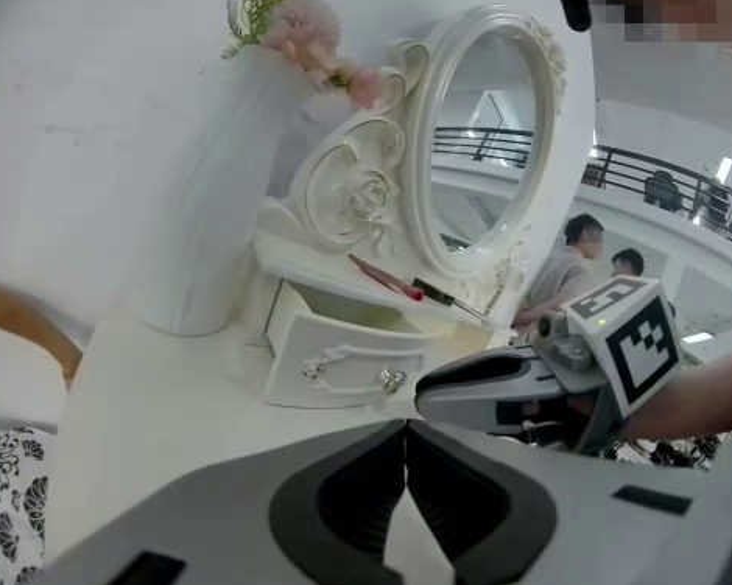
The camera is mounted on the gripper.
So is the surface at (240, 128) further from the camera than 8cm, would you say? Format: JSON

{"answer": true}

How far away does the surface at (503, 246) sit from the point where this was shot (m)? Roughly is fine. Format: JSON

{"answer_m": 0.60}

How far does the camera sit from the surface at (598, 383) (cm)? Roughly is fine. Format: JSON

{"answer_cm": 9}

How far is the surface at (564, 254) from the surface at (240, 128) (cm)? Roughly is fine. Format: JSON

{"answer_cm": 138}

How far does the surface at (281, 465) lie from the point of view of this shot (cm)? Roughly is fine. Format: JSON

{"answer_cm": 6}

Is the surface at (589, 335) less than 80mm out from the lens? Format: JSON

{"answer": false}

